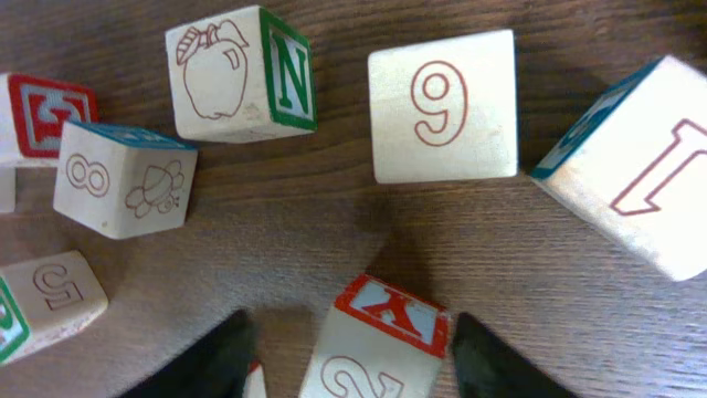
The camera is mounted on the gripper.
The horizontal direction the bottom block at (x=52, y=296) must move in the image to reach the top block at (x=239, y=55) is right.
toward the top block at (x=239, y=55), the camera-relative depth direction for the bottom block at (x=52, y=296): closer
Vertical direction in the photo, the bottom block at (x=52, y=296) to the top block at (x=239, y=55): up.
